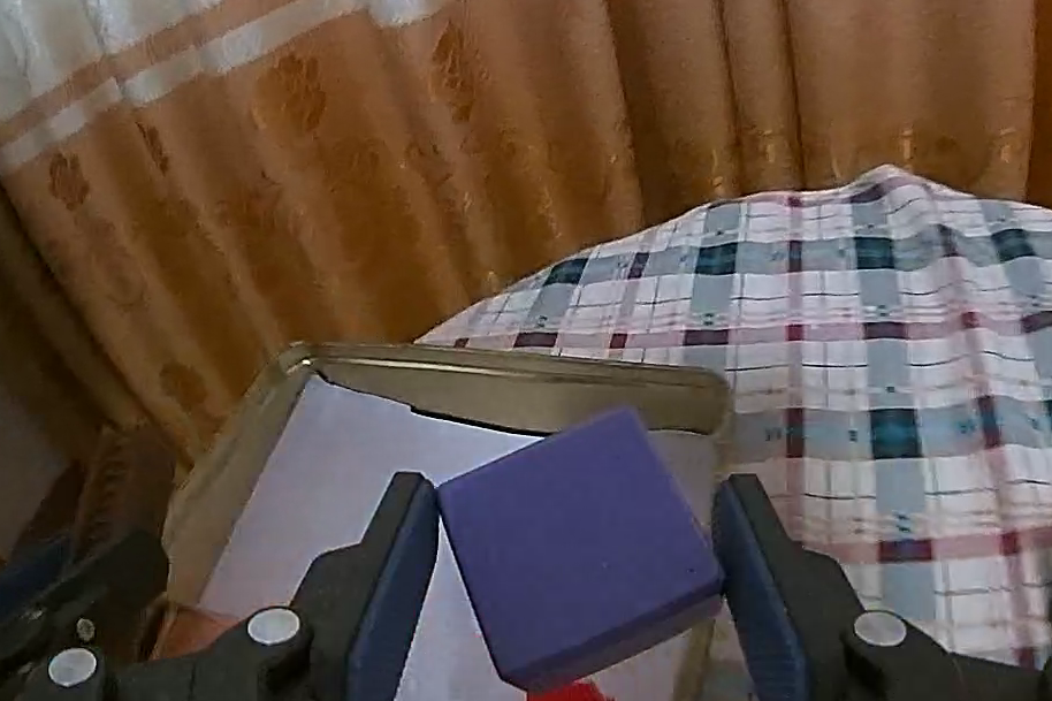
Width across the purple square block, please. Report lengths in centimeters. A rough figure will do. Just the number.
4
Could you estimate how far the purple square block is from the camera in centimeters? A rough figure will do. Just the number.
10
